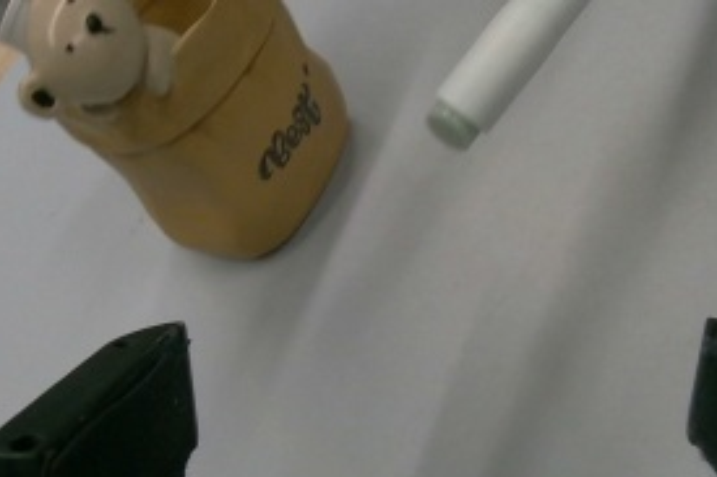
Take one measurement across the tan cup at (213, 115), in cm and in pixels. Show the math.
Physical size ≈ 7.0 cm
Edge pixels: (135, 190), (298, 36)
Size in pixels = sqrt((298 - 135)^2 + (190 - 36)^2) = 224 px
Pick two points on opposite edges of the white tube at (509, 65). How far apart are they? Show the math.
Physical size ≈ 1.2 cm
Edge pixels: (478, 42), (528, 80)
Size in pixels = sqrt((528 - 478)^2 + (80 - 42)^2) = 63 px
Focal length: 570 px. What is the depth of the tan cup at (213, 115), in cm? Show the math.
Depth = focal length * physical size / size in pixels = 570 * 7.0 / 224 = 17.8 cm
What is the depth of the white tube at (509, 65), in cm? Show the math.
Depth = focal length * physical size / size in pixels = 570 * 1.2 / 63 = 10.9 cm
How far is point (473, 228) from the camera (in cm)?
18.3
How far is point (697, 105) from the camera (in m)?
0.174
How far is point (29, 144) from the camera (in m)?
0.296
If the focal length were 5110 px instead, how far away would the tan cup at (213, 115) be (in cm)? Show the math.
Depth = focal length * physical size / size in pixels = 5110 * 7.0 / 224 = 159.7 cm
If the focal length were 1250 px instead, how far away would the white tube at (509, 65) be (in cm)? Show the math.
Depth = focal length * physical size / size in pixels = 1250 * 1.2 / 63 = 23.8 cm
